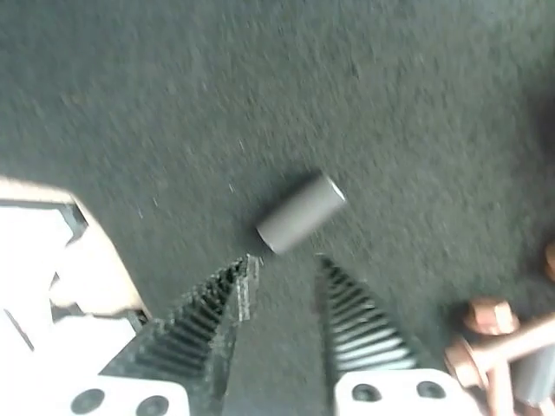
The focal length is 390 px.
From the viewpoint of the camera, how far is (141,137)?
165mm

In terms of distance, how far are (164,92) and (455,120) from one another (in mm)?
119

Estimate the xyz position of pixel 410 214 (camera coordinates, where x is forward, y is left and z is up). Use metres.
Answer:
(0.169, -0.059, -0.005)

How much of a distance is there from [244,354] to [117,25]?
0.504ft

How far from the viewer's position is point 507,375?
0.173 meters

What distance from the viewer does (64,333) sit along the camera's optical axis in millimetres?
185

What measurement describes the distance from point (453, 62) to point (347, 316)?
0.115 meters

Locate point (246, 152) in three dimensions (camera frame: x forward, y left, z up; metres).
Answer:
(0.165, 0.011, 0.021)

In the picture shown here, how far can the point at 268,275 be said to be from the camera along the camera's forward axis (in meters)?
0.177

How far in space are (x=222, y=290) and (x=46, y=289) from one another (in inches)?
4.57

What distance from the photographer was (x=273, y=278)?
0.177m

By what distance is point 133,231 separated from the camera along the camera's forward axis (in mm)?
172

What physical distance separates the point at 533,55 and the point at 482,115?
0.098 feet

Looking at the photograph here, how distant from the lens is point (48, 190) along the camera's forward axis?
17.2 centimetres

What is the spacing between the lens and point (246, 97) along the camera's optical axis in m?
0.162

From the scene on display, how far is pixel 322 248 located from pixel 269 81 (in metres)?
0.074

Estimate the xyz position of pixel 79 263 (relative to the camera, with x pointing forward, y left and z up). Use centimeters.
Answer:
(17.8, 8.7, -2.8)

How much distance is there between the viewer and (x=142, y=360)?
0.085m
